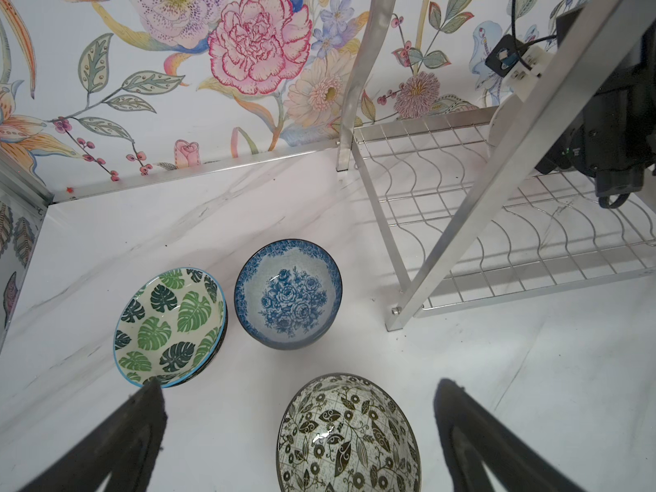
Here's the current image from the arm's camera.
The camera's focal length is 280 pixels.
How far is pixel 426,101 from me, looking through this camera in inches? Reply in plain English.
22 inches, roughly.
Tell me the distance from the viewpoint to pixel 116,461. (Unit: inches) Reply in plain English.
Roughly 3 inches.
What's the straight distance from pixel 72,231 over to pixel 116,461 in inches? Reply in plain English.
It comes to 19 inches.
